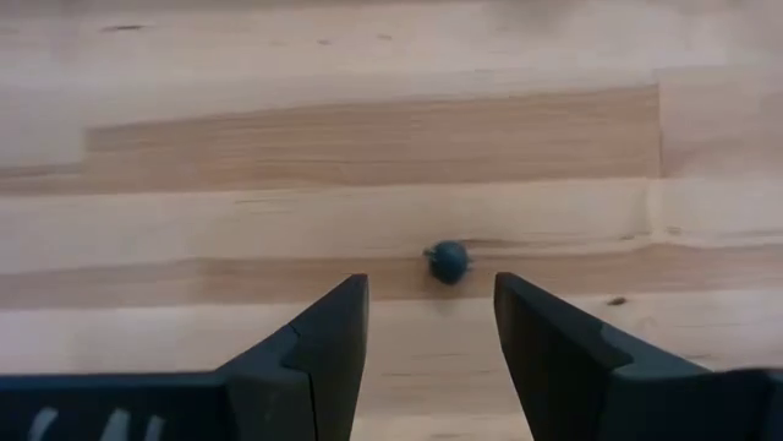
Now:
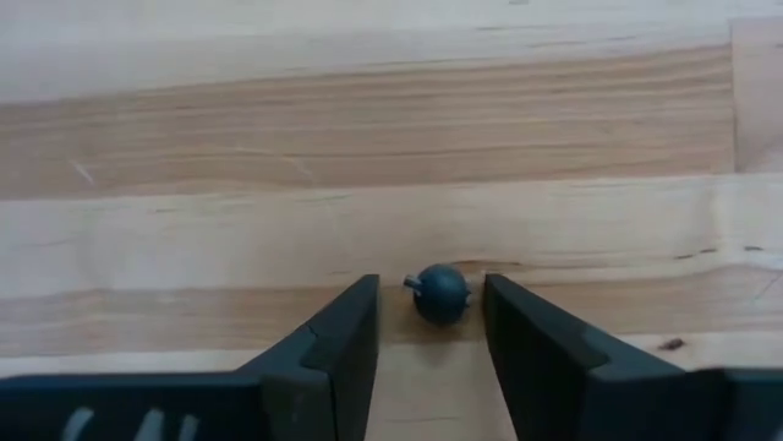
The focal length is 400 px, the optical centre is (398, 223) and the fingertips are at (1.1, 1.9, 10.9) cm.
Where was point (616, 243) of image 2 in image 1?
[575, 227]
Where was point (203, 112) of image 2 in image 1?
[276, 129]
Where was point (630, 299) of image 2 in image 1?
[587, 269]
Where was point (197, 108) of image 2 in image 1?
[272, 126]
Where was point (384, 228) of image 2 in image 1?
[406, 215]
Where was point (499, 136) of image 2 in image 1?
[488, 149]
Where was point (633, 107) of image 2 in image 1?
[584, 129]
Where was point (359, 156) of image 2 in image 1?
[386, 162]
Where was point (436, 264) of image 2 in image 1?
[445, 240]
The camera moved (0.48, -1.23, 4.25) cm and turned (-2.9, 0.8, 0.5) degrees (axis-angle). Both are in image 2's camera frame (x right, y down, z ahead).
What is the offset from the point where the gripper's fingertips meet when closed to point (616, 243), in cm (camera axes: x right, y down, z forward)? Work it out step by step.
Same point in image 1: (575, 227)
Lens distortion: small
Without the rotation = (575, 227) rotated by (2.9, -0.8, -0.5) degrees = (568, 205)
Parallax in x = 568 - 616 = -48 px
Pixels from centre = 568 - 398 = 170 px
Depth = (focal length × move right - pixels from centre × move ahead) / parallax = (400 × 0.48 - 170 × 4.25) / (-48) = (192 - 722.5) / (-48) = -530.5 / (-48) = 11.1 cm
Right of the camera = (x - centre x) × depth / focal length = (616 - 398) × 11.1 / 400 = 6.0 cm
Down from the camera = (y - centre y) × depth / focal length = (243 - 223) × 11.1 / 400 = 0.6 cm
Offset = (right, down, depth) - fingertips = (6.0, 0.6, 11.1) - (1.1, 1.9, 10.9) = (4.9, -1.3, 0.2) cm
Between the fingers? maybe
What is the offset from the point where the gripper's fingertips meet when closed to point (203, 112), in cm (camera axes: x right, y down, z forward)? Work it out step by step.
Same point in image 1: (276, 129)
Lens distortion: small
Without the rotation = (276, 129) rotated by (2.9, -0.8, -0.5) degrees = (267, 108)
Parallax in x = 267 - 203 = 64 px
Pixels from centre = 267 - 398 = -131 px
Depth = (focal length × move right - pixels from centre × move ahead) / parallax = (400 × 0.48 - (-131) × 4.25) / 64 = (192 - (-556.75)) / 64 = 748.75 / 64 = 11.7 cm
Right of the camera = (x - centre x) × depth / focal length = (203 - 398) × 11.7 / 400 = -5.7 cm
Down from the camera = (y - centre y) × depth / focal length = (112 - 223) × 11.7 / 400 = -3.2 cm
Offset = (right, down, depth) - fingertips = (-5.7, -3.2, 11.7) - (1.1, 1.9, 10.9) = (-6.8, -5.1, 0.8) cm
Between the fingers? no
